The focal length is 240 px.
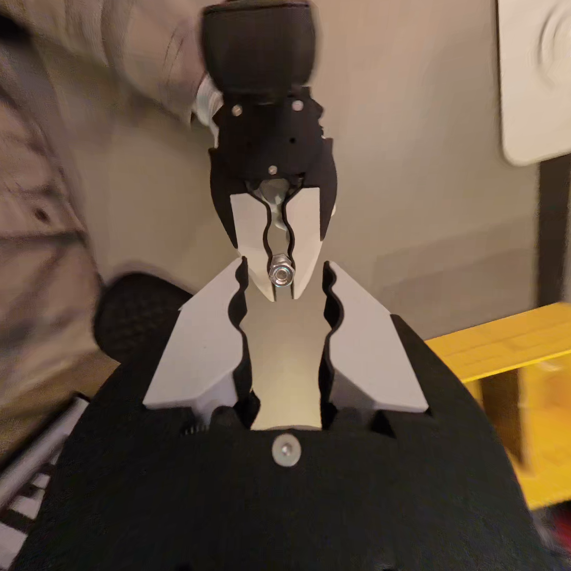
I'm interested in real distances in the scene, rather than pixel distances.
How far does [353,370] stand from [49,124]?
0.390 m

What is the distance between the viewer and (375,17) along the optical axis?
0.254 meters

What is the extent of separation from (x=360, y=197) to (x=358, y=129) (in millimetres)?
75

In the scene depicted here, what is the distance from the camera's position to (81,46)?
0.683 ft

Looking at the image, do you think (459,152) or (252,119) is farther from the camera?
(459,152)

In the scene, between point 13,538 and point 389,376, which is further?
point 13,538

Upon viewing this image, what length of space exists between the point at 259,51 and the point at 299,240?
0.379 ft

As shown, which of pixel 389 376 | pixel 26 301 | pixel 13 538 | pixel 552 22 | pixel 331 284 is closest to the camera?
pixel 389 376

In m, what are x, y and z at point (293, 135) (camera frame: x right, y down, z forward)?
(0.005, -0.103, 0.164)

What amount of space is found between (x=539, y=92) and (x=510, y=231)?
158mm

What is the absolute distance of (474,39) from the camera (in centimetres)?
26.5

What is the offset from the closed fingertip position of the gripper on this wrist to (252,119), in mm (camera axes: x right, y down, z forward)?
(-23, -96, 8)

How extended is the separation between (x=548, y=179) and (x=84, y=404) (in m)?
0.970

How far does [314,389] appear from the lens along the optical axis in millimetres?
365

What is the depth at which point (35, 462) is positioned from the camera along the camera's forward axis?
43.7 centimetres

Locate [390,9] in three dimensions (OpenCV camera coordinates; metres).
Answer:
(0.111, -0.292, 0.253)

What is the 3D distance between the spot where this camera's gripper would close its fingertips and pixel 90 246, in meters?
0.281

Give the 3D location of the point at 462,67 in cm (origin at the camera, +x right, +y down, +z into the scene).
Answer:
(19.9, -24.7, 27.1)

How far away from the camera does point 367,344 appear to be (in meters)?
0.079

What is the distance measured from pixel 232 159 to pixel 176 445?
6.67 inches

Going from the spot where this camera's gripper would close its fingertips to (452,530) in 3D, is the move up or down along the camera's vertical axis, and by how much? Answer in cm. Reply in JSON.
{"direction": "down", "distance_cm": 5.6}

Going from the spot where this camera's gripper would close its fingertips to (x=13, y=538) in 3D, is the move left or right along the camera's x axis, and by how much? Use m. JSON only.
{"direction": "left", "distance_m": 0.410}

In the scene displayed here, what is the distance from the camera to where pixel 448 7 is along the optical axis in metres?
0.256

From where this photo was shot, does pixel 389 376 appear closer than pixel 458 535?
No

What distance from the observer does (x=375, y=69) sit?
0.873 ft

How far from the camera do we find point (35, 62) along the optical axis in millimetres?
245

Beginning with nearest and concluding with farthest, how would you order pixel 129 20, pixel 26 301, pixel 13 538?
1. pixel 129 20
2. pixel 26 301
3. pixel 13 538
